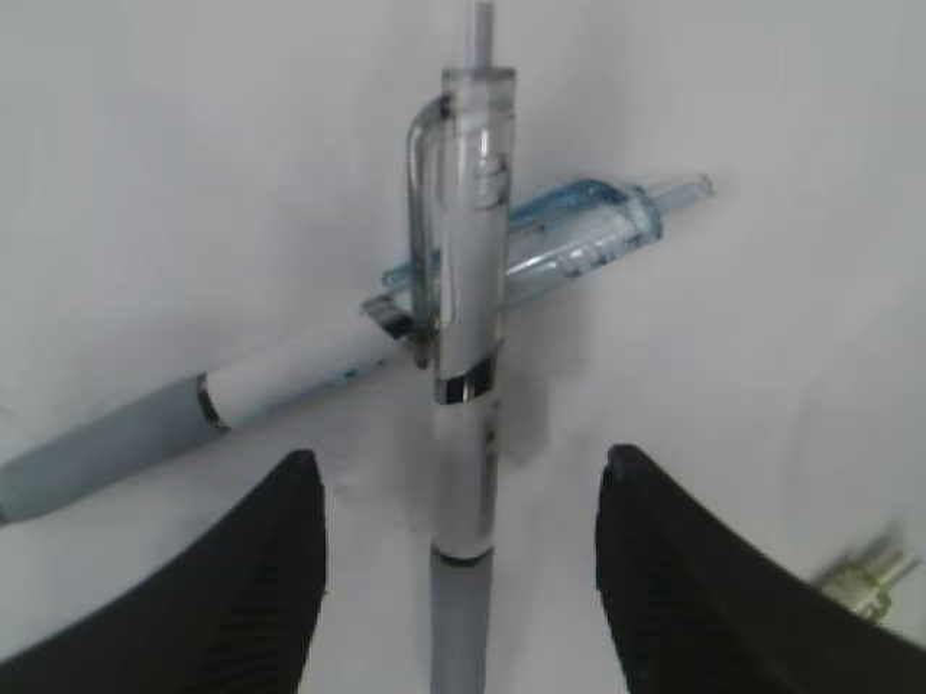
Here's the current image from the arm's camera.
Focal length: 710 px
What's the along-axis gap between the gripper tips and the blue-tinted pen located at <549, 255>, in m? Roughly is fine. about 0.02 meters
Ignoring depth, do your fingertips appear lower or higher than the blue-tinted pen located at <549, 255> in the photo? lower
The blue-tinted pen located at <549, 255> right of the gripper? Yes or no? yes
